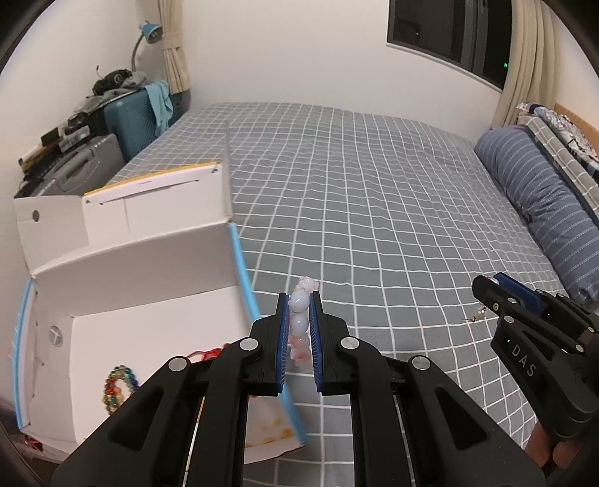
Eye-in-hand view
What's the z-distance of point (155, 179) from the camera (millimeters)? Reply in plain English. 392 mm or so.
What's the camera depth reading for point (403, 144) (millimeters)? Reply in plain English. Its depth is about 777 mm.
depth of point (480, 138) relative to point (245, 189), how much more
Use millimeters. Reply in plain English. My estimate is 220 mm.
